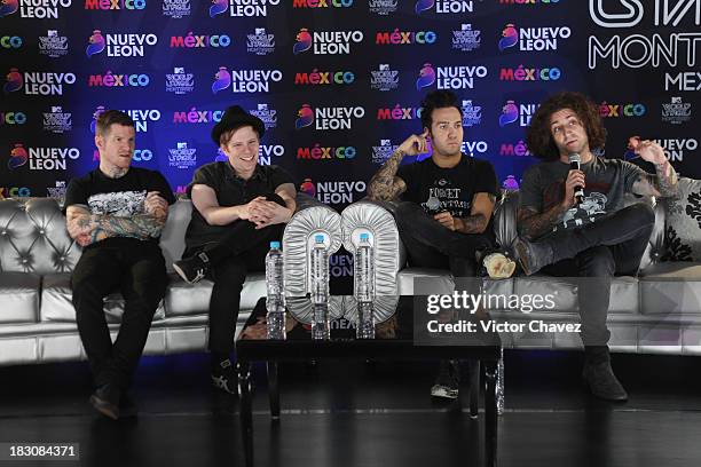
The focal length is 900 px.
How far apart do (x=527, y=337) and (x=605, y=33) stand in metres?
2.20

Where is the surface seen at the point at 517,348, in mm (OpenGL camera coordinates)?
(735, -508, -3980)

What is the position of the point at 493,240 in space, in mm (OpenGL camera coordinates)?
(633, -33, -4008)

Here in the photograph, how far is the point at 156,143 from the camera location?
17.7 feet

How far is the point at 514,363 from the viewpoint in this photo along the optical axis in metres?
4.09

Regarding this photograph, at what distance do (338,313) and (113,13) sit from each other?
307cm

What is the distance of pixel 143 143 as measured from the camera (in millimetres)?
5410

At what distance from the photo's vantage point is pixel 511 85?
17.4 ft

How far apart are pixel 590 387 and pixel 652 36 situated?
98.7 inches

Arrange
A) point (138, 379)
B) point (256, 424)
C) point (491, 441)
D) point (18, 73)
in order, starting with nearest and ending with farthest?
point (491, 441) < point (256, 424) < point (138, 379) < point (18, 73)

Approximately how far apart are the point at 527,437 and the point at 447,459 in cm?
35

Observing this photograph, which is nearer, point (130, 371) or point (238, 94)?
point (130, 371)

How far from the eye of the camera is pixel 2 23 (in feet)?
17.4

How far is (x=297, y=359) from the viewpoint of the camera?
2682 mm

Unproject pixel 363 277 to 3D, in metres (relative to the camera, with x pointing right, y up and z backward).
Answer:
(0.05, -0.15, -3.09)

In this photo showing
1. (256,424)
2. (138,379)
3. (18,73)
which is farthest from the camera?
(18,73)

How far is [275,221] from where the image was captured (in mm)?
3939

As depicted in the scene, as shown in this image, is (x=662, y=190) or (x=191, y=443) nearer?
(x=191, y=443)

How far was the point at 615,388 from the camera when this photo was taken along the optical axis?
3.49 meters

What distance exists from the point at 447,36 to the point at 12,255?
2.72 meters

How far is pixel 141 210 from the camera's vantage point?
4.02m

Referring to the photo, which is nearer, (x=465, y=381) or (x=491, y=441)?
(x=491, y=441)

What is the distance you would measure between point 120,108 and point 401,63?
1.69 meters
